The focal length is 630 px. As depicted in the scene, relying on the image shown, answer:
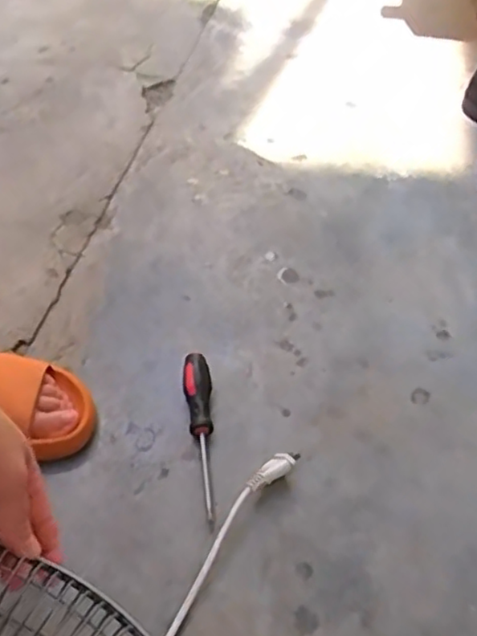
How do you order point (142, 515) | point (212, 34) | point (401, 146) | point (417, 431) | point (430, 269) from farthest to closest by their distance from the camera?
1. point (212, 34)
2. point (401, 146)
3. point (430, 269)
4. point (417, 431)
5. point (142, 515)

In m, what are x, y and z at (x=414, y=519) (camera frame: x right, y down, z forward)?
(0.166, 0.190, 0.574)

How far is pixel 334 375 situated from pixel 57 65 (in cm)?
85.9

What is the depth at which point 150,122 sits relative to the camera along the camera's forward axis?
3.525ft

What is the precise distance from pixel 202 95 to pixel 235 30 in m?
0.25

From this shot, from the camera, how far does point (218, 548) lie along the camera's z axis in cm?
56.1

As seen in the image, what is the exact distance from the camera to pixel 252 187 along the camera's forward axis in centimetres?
93.7

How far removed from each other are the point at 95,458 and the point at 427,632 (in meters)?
0.35

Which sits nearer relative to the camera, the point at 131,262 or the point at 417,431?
the point at 417,431

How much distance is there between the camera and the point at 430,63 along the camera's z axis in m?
1.18

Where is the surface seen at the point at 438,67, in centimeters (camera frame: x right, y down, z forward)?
(35.5, -43.8, 115.2)

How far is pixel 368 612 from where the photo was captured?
517 mm

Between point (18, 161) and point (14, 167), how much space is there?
1.8cm

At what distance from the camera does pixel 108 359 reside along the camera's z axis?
0.72 metres

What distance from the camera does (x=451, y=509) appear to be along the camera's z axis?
0.58m

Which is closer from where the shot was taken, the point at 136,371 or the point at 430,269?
the point at 136,371

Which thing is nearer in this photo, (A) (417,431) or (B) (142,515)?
(B) (142,515)

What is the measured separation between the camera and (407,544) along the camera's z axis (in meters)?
0.56

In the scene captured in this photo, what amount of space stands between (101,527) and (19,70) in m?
0.96

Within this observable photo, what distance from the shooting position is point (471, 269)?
824 mm

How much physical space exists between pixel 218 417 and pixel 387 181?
0.49 meters

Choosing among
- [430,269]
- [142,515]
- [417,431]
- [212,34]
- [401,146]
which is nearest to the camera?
[142,515]

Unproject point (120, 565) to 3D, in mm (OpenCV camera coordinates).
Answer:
(-104, 220, 549)
